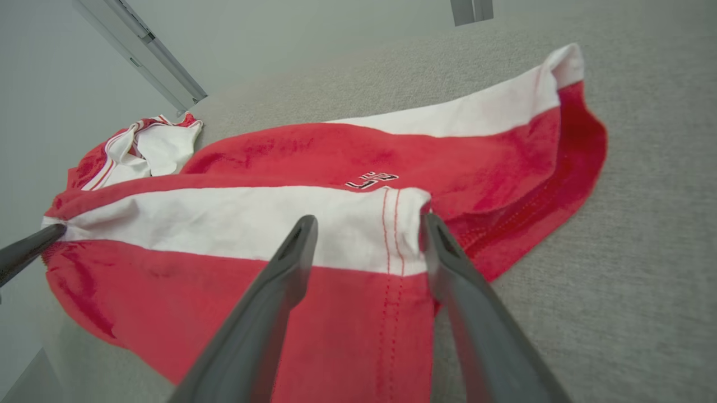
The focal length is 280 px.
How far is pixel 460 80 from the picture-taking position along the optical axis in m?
0.213

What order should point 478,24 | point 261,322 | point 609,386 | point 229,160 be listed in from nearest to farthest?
point 261,322 → point 609,386 → point 229,160 → point 478,24

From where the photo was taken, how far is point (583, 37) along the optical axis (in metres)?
0.191

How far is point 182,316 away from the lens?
6.17 inches

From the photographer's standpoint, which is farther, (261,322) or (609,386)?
(609,386)

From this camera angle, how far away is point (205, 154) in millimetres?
231

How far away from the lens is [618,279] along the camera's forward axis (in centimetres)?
10.2

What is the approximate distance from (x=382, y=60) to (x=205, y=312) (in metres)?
0.283

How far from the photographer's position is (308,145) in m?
0.200

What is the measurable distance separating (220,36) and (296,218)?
0.946 m

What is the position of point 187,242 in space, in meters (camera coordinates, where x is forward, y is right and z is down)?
(0.165, -0.103, 0.025)

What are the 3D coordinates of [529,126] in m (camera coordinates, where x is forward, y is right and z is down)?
(0.120, 0.075, -0.033)

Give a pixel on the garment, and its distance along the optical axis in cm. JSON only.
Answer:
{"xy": [167, 268], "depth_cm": 17.1}

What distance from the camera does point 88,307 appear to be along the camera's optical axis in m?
0.180

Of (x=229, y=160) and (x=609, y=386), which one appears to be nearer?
(x=609, y=386)

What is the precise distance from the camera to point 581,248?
113mm

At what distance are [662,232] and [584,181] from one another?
0.033 meters

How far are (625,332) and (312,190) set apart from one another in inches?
5.26

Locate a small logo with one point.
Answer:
(372, 181)
